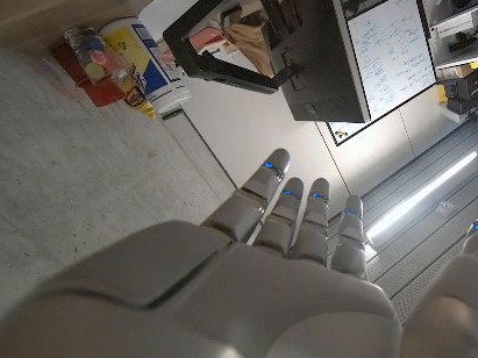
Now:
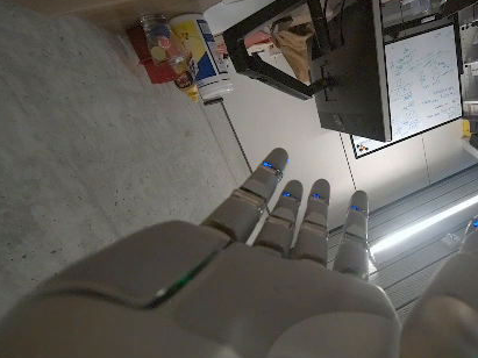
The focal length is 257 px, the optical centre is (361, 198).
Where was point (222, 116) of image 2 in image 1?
[188, 128]
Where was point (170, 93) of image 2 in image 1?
[122, 114]
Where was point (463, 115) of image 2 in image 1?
[437, 81]
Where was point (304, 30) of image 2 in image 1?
[257, 20]
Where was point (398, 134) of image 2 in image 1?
[375, 112]
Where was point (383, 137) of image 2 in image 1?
[361, 119]
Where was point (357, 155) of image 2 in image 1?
[337, 142]
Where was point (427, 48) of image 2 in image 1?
[390, 17]
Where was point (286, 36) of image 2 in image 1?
[239, 30]
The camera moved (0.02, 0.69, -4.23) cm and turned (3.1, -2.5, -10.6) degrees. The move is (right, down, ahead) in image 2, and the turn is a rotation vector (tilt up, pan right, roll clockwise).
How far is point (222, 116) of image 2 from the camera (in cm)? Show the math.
In image 1: (188, 128)
Lens distortion: small, but non-square pixels can throw off triangulation
Depth by eye ≈ 197.0 cm
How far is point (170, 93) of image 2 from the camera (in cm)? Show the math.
In image 1: (122, 114)
Lens distortion: small, but non-square pixels can throw off triangulation
Depth by eye ≈ 102.2 cm
